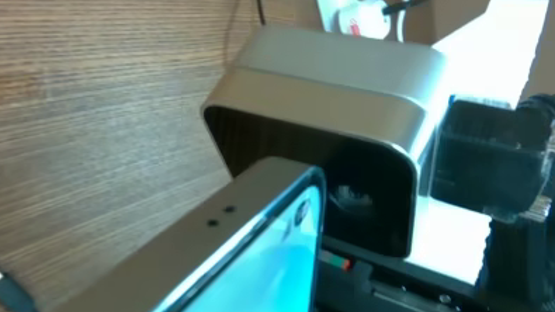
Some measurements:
Q1. Is the spot at 440,277 farther from the camera than the spot at 350,170, or is it the other way around?
A1. Checking the spot at 440,277 against the spot at 350,170, the farther from the camera turns out to be the spot at 440,277.

Q2. Depth of the spot at 361,61 from the viewer?
A2. In camera coordinates, the spot at 361,61 has a depth of 86 mm.

Q3. How far into the scene is the spot at 281,30, counting from the camera?
A3. The spot at 281,30 has a depth from the camera of 95 mm.

Q4. Is the spot at 361,232 in excess of 200 mm from the lens? Reply YES or NO.
A4. NO.

Q5. Distance, the spot at 315,76 to the spot at 361,232?
A5. As the crow flies, the spot at 315,76 to the spot at 361,232 is 39 mm.

Q6. Length of the straight line joining the spot at 440,277 and the spot at 360,231?
A6. The distance of the spot at 440,277 from the spot at 360,231 is about 45 mm.

Q7. distance the spot at 281,30 and the spot at 361,61
A7. The distance of the spot at 281,30 from the spot at 361,61 is about 19 mm.

